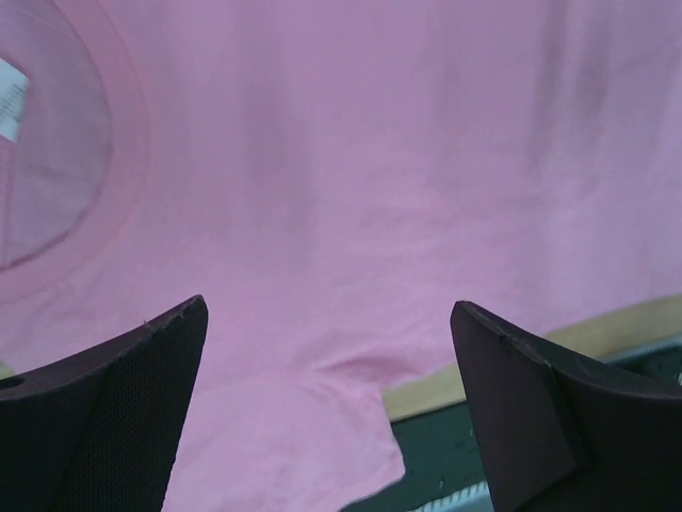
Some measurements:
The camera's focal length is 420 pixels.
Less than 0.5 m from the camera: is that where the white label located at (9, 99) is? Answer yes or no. yes
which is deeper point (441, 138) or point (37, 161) point (441, 138)
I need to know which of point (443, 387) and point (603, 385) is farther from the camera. point (443, 387)
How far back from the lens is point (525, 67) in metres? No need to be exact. 0.31
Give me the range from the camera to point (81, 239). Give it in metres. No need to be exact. 0.24
